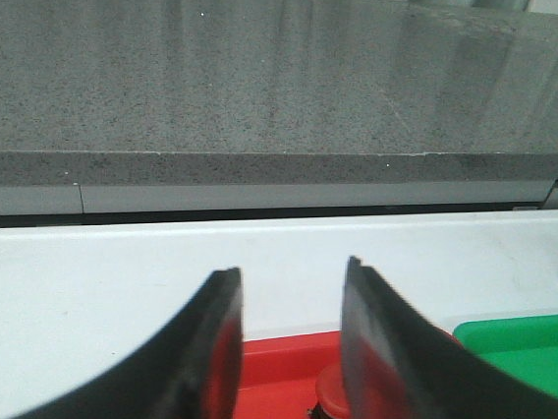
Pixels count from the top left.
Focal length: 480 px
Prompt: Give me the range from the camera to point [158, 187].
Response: around 0.522 metres

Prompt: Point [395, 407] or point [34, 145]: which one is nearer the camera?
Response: point [395, 407]

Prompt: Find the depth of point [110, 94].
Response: around 0.560 metres

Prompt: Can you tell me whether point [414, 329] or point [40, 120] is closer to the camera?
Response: point [414, 329]

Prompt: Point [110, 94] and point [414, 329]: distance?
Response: around 0.543 metres

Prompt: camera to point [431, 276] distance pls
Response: around 0.531 metres

